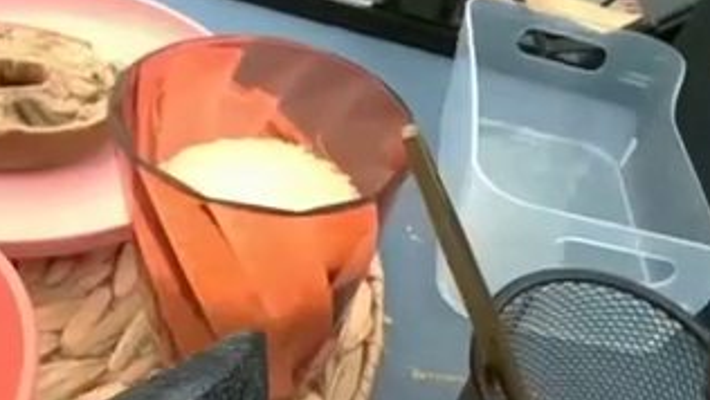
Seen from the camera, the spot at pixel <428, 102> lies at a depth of 47.8 centimeters.
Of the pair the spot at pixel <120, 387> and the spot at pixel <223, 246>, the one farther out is the spot at pixel <120, 387>.
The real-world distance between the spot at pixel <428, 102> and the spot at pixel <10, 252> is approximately 27.6 centimeters.
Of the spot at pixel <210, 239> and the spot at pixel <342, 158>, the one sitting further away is the spot at pixel <342, 158>.
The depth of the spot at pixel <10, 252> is 28.2 centimeters.
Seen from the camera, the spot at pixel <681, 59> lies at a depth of 42.5 centimeters.
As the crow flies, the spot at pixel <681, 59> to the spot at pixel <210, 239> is 34.2 centimeters.
